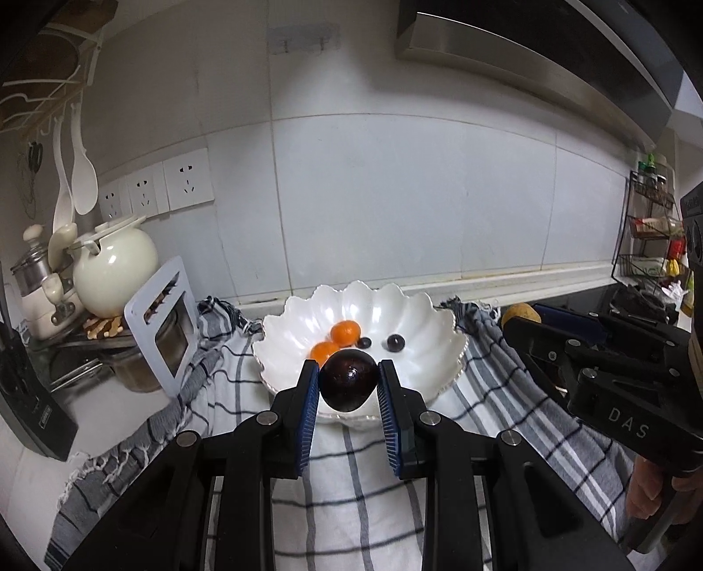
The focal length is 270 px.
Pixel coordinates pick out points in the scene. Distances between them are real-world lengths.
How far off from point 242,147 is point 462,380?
480 millimetres

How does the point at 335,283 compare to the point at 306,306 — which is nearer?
the point at 306,306

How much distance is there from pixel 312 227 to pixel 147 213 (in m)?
0.304

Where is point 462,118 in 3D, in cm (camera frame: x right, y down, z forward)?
(19.6, -29.8, 38.5)

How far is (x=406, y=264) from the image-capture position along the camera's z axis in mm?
501

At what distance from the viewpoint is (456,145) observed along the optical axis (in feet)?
1.342

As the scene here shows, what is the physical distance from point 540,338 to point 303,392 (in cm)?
12.0

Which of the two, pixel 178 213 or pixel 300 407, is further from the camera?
pixel 178 213

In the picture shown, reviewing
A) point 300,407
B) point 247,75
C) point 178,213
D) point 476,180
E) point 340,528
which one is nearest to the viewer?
point 300,407

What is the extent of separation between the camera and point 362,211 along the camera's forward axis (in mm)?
443

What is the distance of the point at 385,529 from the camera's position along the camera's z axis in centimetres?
17.7

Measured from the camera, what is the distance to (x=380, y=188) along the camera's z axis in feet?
1.406

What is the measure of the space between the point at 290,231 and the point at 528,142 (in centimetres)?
51.3

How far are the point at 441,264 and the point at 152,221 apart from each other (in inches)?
21.61

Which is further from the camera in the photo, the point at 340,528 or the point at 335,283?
the point at 335,283

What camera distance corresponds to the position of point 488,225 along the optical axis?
489 millimetres

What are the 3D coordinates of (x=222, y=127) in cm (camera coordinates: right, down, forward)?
(-20.0, -25.1, 33.8)

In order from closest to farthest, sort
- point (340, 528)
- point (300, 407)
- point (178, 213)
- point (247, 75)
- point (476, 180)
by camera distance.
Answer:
point (300, 407)
point (340, 528)
point (247, 75)
point (178, 213)
point (476, 180)

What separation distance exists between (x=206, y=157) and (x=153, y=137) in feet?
0.387

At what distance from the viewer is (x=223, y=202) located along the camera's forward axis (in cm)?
39.4

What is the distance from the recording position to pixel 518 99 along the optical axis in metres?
0.371

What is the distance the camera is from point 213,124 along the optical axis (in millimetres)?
332

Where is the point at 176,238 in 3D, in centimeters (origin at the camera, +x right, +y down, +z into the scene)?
(-30.7, -8.7, 40.2)
